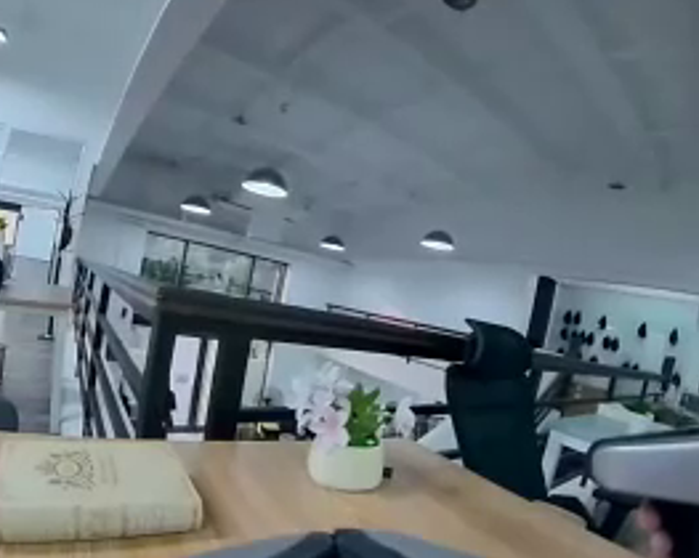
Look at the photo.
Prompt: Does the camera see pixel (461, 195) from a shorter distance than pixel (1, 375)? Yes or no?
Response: No

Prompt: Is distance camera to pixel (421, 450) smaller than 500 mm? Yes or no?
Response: No

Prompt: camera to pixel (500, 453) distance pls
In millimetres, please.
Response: About 1030 mm

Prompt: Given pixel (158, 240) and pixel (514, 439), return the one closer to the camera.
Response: Pixel (514, 439)

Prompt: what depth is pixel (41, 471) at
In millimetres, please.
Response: About 340 mm

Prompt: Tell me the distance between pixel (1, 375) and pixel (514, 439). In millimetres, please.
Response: About 3298 mm

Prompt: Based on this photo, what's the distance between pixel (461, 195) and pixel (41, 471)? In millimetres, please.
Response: About 6754 mm

